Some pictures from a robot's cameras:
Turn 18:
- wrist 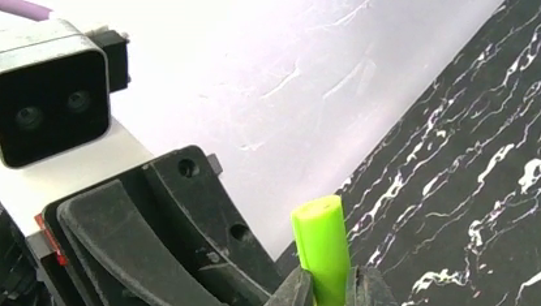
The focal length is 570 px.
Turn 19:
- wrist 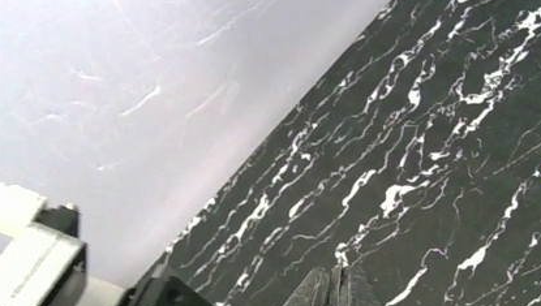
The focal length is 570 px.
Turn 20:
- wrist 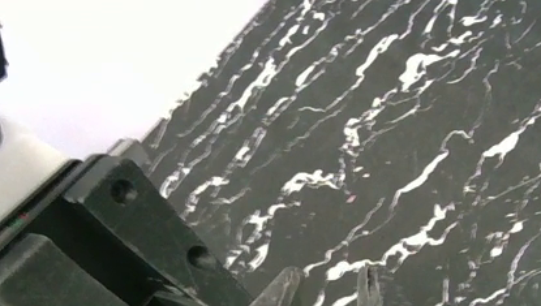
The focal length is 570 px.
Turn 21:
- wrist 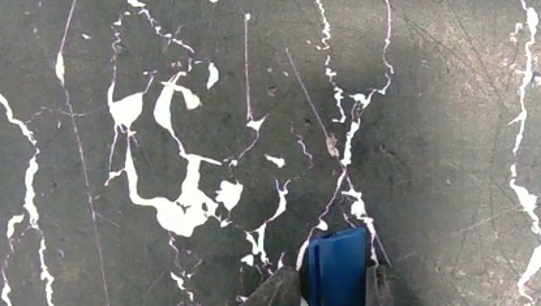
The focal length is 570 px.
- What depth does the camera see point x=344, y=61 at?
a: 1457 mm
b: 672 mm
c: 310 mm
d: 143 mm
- d
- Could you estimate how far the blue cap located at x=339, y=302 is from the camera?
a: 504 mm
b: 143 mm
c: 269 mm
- b
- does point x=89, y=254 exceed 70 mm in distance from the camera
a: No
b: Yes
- b
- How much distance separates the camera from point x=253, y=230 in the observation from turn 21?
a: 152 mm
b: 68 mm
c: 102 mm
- a
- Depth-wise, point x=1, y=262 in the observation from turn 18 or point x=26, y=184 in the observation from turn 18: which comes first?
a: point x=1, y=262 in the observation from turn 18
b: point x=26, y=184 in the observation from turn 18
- b
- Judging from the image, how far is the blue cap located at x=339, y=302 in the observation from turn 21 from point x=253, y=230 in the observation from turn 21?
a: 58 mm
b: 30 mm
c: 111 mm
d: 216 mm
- b
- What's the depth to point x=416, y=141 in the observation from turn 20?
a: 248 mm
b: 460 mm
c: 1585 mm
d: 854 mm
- b
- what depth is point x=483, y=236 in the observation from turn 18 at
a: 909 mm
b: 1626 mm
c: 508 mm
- c
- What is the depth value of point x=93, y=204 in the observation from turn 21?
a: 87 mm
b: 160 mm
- b
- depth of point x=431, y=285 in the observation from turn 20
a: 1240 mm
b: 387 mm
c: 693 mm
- b
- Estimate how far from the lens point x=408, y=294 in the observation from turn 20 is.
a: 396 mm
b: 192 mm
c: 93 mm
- a
